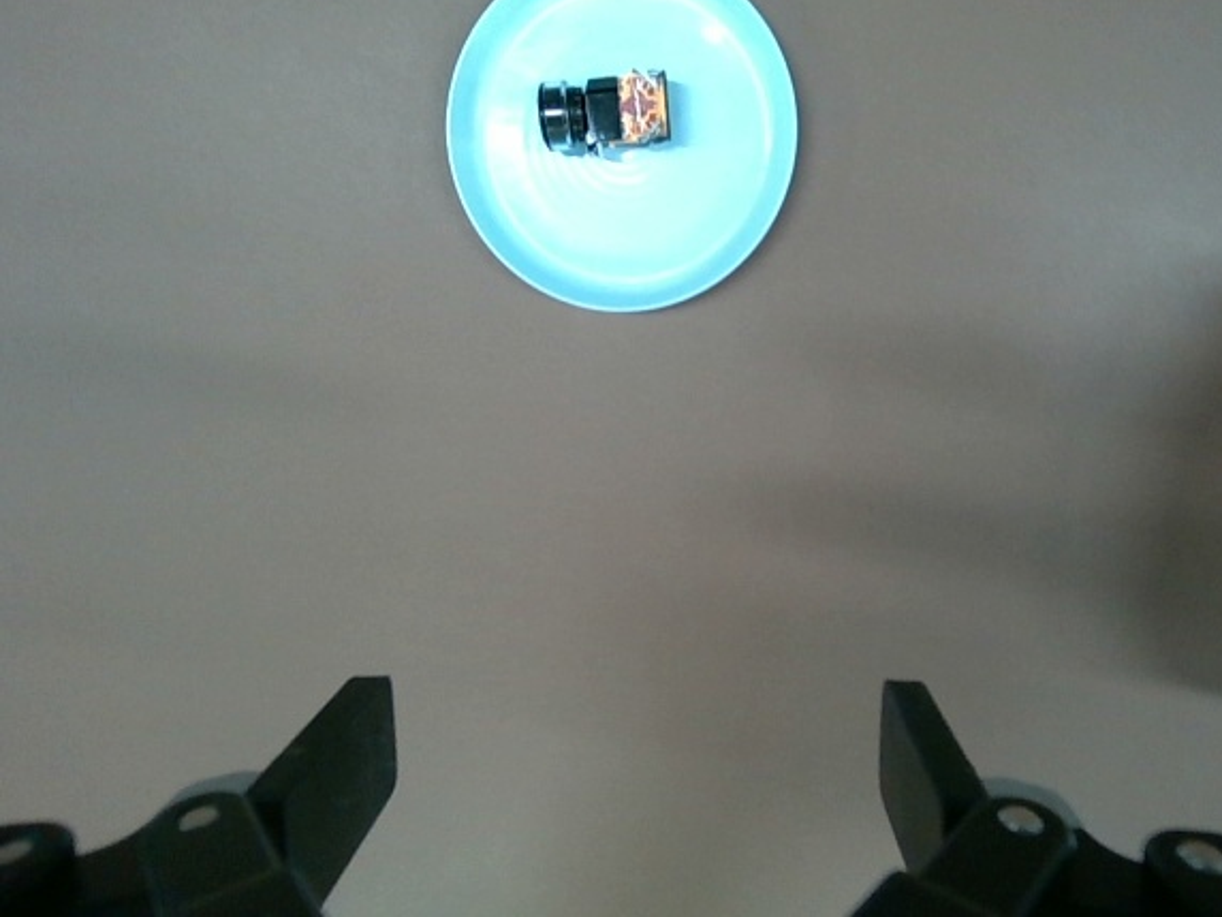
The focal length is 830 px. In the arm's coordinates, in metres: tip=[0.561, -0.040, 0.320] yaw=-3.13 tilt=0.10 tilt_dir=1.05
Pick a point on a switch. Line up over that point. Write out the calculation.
Switch: at (603, 112)
Going straight down, the gripper lands at: (702, 422)
Offset right in the picture: about -0.047 m
Offset up in the picture: about 0.169 m
Picture right, in the arm's axes = (cos(yaw), sin(yaw)) = (cos(-3.13), sin(-3.13)) = (-1.000, -0.012)
Picture up, in the arm's axes = (-sin(yaw), cos(yaw)) = (0.012, -1.000)
Move = offset right * picture right + offset up * picture up = -0.047 * (-1.000, -0.012) + 0.169 * (0.012, -1.000) = (0.049, -0.168) m
Target = tip + move = (0.561, -0.040) + (0.049, -0.168) = (0.610, -0.208) m
Length of the move = sqrt(0.049^2 + (-0.168)^2) = 0.175 m
Lined up before moving (within 0.02 m)? 0.175 >= 0.02, so no
